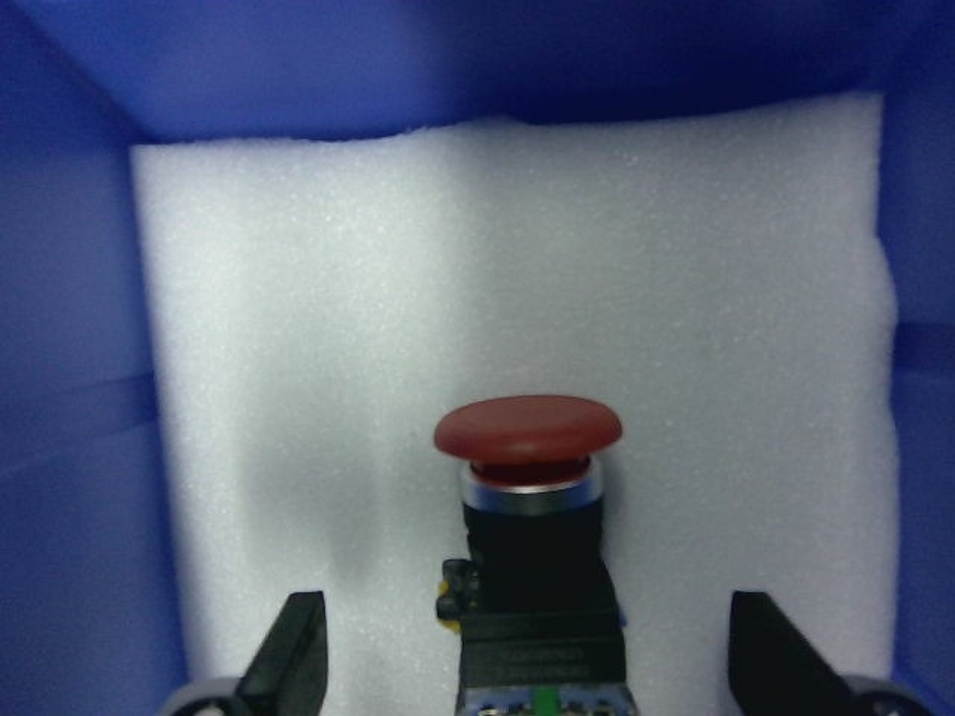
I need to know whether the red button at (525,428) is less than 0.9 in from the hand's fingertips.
Nope.

